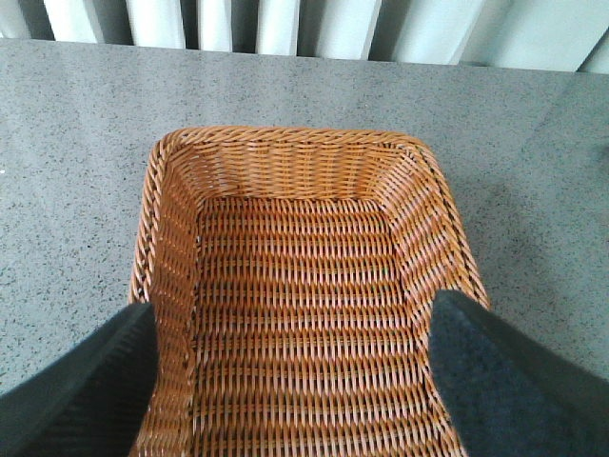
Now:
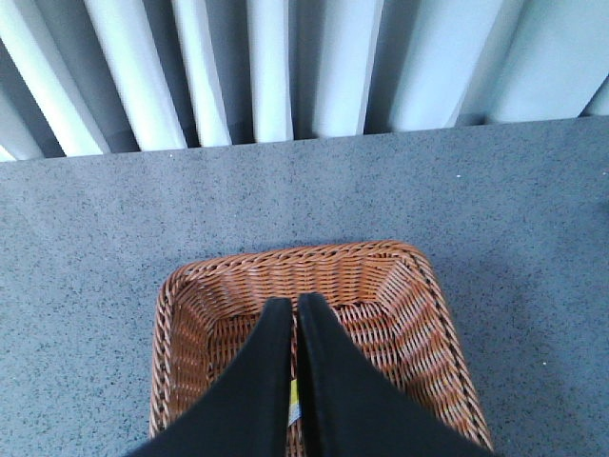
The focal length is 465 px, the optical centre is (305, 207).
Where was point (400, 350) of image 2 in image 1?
[395, 243]
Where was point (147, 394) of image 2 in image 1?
[127, 260]
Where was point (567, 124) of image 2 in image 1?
[566, 76]
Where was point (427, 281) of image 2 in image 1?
[432, 170]
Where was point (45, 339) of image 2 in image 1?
[18, 199]
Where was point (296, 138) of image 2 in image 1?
[299, 55]
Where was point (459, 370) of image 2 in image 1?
[461, 248]
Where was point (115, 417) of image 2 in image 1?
[89, 277]
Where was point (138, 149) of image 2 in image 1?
[134, 44]
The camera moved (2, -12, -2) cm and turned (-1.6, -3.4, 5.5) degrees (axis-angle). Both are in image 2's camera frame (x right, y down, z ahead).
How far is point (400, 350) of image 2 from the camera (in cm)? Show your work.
Same point in image 1: (395, 243)
Lens distortion: small
Corrected for the turn = (395, 243) rotated by (1.6, 3.4, -5.5) degrees = (426, 220)
Shift in y = 220 − 350 = -130 px
Pixels from centre = 220 − 207 = 13 px
Depth = (focal length × move down − pixels from centre × move ahead) / shift = (465 × (-12) − 13 × (-2)) / (-130) = (-5580 − (-26)) / (-130) = -5554 / (-130) = 42.7 cm
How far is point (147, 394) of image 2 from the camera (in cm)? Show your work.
Same point in image 1: (127, 260)
Lens distortion: small
Corrected for the turn = (127, 260) rotated by (1.6, 3.4, -5.5) degrees = (164, 261)
Shift in y = 261 − 394 = -133 px
Pixels from centre = 261 − 207 = 54 px
Depth = (focal length × move down − pixels from centre × move ahead) / shift = (465 × (-12) − 54 × (-2)) / (-133) = (-5580 − (-108)) / (-133) = -5472 / (-133) = 41.1 cm
